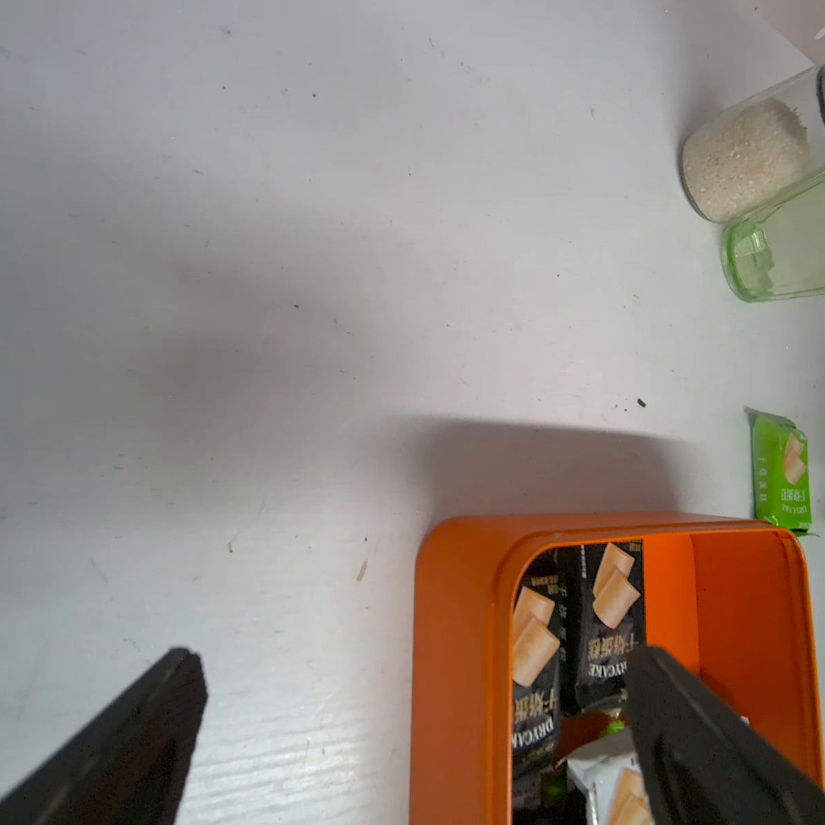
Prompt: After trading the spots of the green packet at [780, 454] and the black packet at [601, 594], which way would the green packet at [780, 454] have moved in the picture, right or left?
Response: Left

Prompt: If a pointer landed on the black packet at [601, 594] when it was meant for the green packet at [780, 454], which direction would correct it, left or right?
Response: Right

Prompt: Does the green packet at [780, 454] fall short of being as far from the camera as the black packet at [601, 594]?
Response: No

